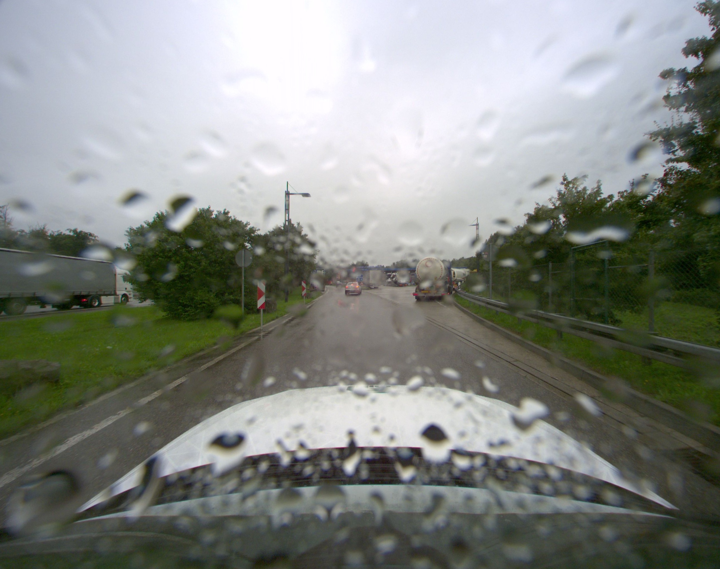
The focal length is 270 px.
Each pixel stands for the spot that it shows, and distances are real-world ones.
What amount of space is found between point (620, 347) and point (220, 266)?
12758 millimetres

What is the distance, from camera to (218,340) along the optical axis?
277 inches

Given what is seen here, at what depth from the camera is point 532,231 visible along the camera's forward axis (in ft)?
58.2

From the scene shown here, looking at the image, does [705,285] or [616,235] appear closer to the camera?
[705,285]

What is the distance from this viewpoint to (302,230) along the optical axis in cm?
4028

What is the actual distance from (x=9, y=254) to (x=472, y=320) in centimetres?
2656

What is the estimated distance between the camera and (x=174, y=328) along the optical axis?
9.27 m

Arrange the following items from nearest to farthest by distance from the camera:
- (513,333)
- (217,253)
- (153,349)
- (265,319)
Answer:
(153,349) < (513,333) < (265,319) < (217,253)

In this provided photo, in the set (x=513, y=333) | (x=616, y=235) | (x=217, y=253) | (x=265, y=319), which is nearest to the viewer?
(x=513, y=333)

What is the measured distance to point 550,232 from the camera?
1680 cm

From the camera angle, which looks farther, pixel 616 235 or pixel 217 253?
pixel 616 235

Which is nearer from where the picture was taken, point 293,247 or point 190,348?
point 190,348

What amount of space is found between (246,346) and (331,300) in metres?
9.95

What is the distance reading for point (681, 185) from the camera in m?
5.85

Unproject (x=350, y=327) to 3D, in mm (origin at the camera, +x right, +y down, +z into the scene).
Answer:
(-473, 1471, 9105)

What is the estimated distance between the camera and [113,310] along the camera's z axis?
18472mm

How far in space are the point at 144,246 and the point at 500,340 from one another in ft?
45.2

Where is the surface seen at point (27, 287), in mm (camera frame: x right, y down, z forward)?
(-21832, 270, 17406)

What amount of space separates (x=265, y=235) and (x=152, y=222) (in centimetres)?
3094

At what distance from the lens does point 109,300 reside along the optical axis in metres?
24.4

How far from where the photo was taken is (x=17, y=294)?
55.1 feet

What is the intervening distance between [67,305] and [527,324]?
104ft

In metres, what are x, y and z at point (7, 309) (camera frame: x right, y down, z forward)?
(-21.63, 1.59, 16.32)
